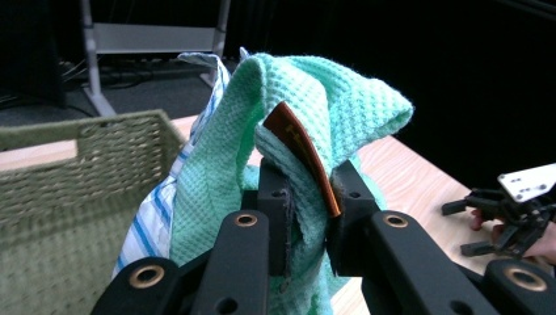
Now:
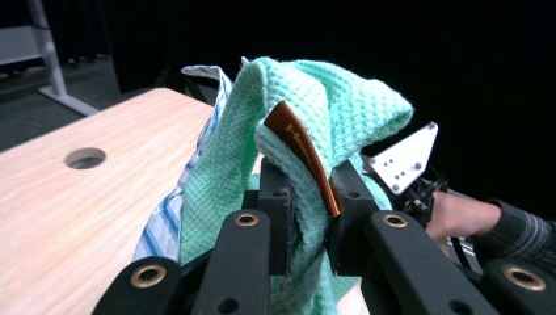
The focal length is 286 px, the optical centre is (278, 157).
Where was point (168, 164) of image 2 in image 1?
hidden
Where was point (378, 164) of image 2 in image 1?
[505, 180]
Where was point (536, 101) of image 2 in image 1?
out of view
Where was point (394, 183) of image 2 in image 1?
[518, 193]
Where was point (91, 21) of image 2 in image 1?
[248, 31]
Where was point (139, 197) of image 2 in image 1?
hidden
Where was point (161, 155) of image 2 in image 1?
hidden
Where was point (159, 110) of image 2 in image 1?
hidden
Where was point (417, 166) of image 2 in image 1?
[542, 186]
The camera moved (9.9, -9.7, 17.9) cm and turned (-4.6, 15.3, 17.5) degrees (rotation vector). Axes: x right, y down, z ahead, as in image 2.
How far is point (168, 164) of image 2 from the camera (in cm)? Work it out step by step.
Same point in image 1: hidden, so can't triangulate
Depth by eye ≈ 42.6 cm
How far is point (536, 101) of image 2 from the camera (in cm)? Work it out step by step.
Same point in image 1: out of view, so can't triangulate
Depth by eye ≈ 73.0 cm
